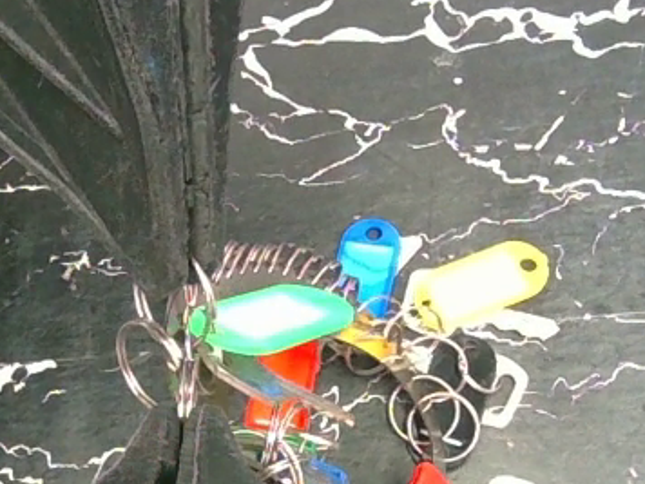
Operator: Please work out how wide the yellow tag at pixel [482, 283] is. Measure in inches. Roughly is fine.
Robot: 1 in
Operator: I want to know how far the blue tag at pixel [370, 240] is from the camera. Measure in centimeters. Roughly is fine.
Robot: 29 cm
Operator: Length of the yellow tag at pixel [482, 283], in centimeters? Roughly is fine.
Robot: 5 cm
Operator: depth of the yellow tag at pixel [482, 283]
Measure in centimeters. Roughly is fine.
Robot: 28 cm
